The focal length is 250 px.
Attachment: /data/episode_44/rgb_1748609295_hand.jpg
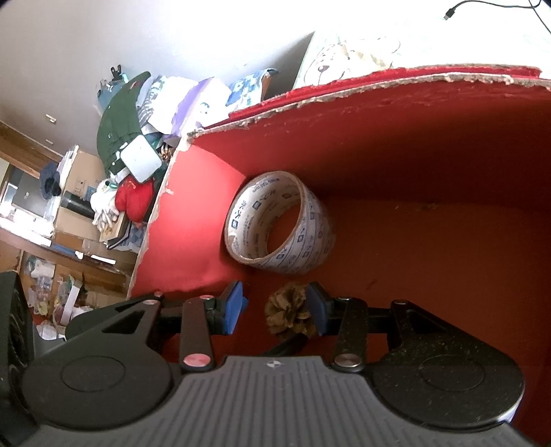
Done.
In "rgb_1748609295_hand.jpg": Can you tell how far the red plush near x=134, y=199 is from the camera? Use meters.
Its depth is about 0.508 m.
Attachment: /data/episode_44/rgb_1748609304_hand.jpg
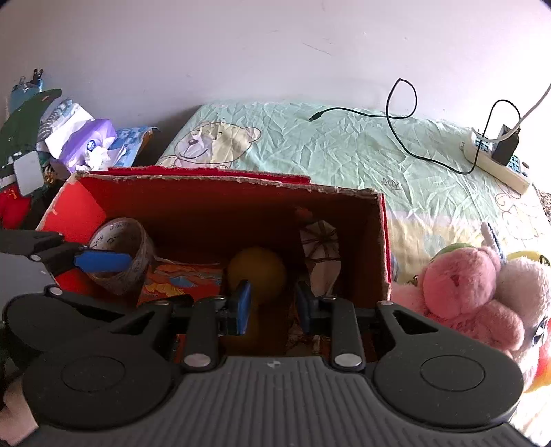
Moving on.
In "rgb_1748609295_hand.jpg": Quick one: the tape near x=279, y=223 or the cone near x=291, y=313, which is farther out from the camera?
The tape is deeper.
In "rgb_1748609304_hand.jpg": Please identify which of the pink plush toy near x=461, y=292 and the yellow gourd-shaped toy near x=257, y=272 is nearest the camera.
I'd say the pink plush toy.
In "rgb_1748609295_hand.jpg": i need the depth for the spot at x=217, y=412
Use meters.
About 0.038 m from the camera.
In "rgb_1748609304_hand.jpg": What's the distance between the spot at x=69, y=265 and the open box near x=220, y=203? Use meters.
Around 0.133 m.
